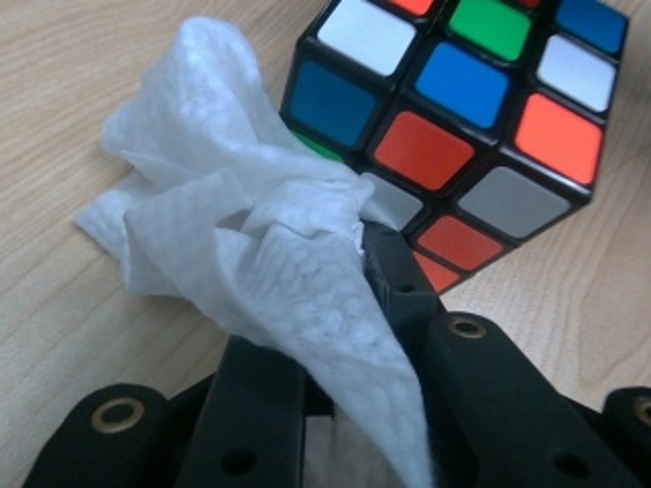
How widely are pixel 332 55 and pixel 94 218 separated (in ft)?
0.227

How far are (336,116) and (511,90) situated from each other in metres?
0.030

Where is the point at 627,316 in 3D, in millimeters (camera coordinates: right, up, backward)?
(91, -22, -137)

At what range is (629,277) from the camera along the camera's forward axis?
5.65 inches

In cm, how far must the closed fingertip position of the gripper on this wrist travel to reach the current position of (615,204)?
10.6

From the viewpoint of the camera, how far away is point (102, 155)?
11.3cm

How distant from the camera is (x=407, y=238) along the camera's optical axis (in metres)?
0.090

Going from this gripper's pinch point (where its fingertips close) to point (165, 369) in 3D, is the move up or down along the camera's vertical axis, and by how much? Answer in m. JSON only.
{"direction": "down", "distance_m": 0.022}

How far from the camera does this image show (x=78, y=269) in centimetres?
10.0

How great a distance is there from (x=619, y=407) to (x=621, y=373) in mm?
82

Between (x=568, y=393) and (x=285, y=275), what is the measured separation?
3.77 inches

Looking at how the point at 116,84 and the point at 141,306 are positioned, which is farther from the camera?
the point at 116,84

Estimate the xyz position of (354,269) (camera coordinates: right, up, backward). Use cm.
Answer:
(0.5, -0.4, -7.1)

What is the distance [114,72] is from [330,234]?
0.093 meters

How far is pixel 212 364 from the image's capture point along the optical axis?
0.100 meters

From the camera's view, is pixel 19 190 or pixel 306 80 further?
pixel 19 190

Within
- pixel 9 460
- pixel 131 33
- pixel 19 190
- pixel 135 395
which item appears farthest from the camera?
pixel 131 33

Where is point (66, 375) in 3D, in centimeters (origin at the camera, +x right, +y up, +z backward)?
(-5.6, -2.8, -9.1)

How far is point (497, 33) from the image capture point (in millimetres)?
83

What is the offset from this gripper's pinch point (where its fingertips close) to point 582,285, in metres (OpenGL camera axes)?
(0.074, -0.006, -0.025)

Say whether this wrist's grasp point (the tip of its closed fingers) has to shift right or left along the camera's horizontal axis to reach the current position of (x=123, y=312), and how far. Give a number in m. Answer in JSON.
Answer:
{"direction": "left", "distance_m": 0.051}

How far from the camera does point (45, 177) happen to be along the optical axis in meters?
0.107

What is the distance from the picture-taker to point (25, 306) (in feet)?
0.309

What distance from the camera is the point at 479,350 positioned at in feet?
0.220

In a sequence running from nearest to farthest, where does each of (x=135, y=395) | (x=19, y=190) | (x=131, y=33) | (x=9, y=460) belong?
(x=135, y=395) < (x=9, y=460) < (x=19, y=190) < (x=131, y=33)

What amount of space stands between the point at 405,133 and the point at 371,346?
1.47 inches

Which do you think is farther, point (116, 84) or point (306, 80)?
point (116, 84)
